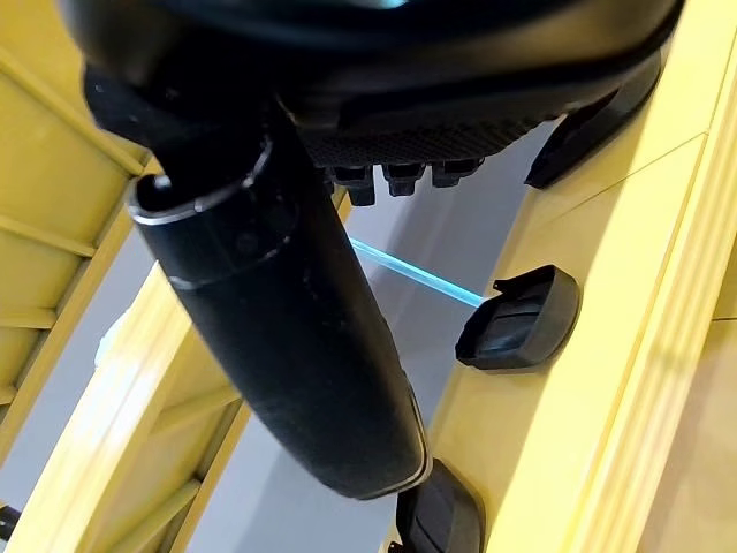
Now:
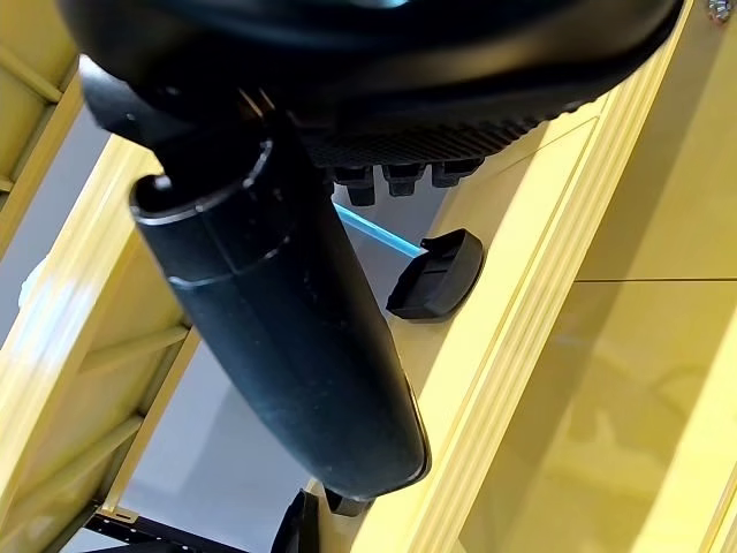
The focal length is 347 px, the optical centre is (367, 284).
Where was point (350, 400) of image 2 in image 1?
on the gripper
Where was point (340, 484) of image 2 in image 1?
on the gripper
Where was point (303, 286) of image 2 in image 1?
on the gripper
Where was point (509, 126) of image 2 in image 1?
on the gripper
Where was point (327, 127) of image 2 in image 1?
on the gripper
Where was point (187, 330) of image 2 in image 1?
hidden
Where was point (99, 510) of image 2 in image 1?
out of view
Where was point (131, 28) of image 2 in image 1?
on the gripper
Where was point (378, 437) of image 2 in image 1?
on the gripper
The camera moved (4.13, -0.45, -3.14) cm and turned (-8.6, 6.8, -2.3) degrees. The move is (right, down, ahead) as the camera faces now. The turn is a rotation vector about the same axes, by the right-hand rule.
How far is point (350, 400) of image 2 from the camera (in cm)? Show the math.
Match in image 1: it moves with the camera, so can't triangulate
Estimated depth ≈ 7.0 cm
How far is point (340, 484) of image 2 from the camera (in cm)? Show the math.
Match in image 1: it moves with the camera, so can't triangulate
Estimated depth ≈ 8.6 cm
